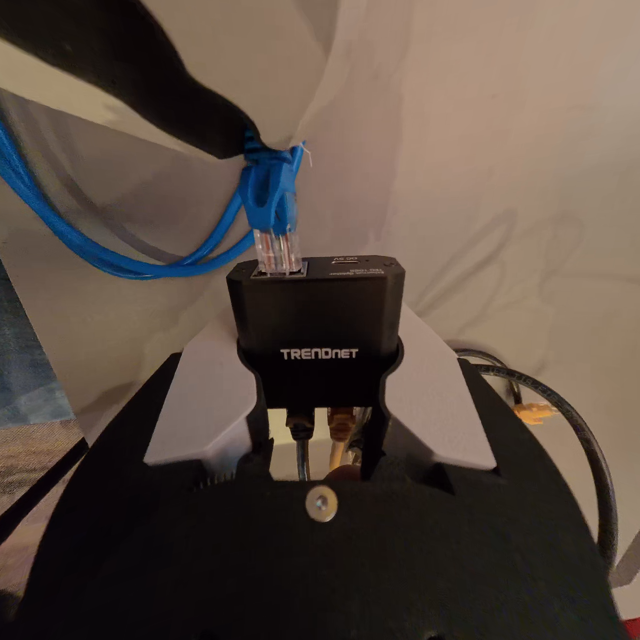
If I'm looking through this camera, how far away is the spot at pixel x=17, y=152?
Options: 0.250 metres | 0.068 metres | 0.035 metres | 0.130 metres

0.130 metres

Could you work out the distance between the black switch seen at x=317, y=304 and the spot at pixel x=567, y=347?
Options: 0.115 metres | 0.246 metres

0.246 metres

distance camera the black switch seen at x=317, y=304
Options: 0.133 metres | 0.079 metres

0.079 metres

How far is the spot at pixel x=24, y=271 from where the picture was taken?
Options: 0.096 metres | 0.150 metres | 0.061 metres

0.150 metres

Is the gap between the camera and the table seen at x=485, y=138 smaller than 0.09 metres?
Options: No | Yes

No

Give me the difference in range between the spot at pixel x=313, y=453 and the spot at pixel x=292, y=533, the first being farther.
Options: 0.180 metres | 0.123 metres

0.180 metres

